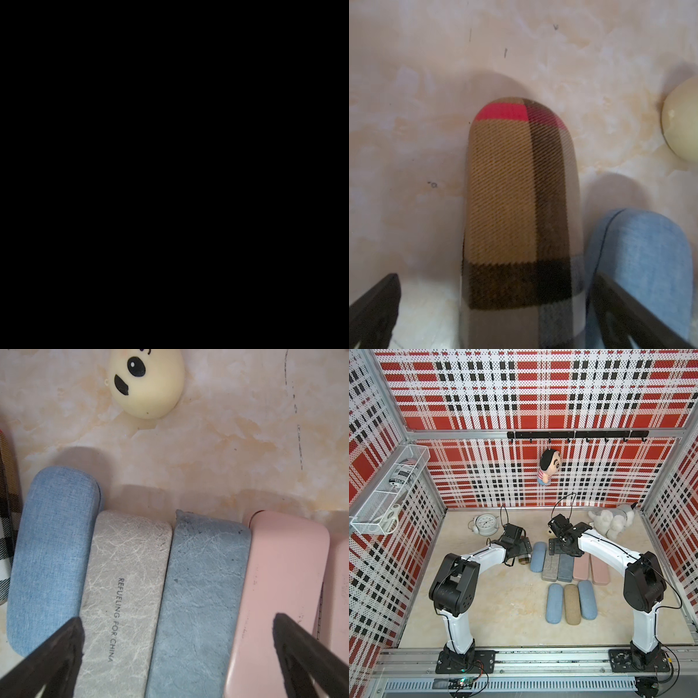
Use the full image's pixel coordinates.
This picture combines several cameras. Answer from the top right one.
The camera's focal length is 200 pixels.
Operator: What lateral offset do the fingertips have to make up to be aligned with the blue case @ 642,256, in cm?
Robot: It comes to 8.3 centimeters right.
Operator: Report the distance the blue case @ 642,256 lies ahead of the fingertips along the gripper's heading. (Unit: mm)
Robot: The blue case @ 642,256: 16 millimeters.
